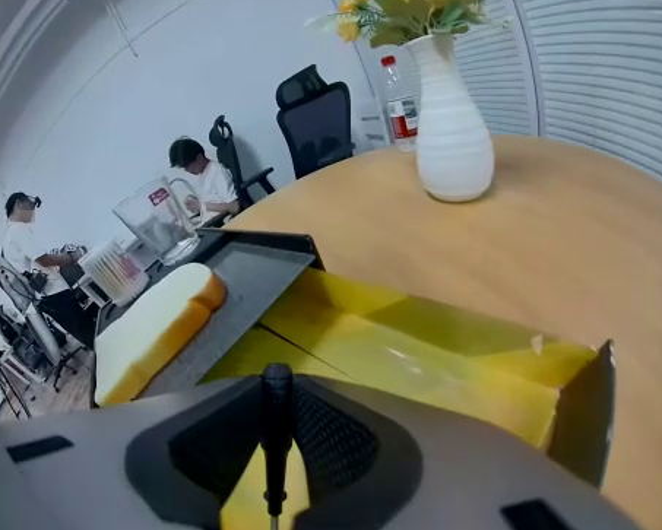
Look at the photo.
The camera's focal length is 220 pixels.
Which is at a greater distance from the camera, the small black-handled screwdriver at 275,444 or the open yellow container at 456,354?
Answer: The open yellow container.
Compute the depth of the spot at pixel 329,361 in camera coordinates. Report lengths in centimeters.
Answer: 16.0 cm.
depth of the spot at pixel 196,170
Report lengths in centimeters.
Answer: 119.7 cm.
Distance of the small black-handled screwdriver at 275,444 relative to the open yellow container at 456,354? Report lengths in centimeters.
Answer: 12.4 cm.
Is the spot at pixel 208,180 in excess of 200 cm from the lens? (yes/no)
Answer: No.
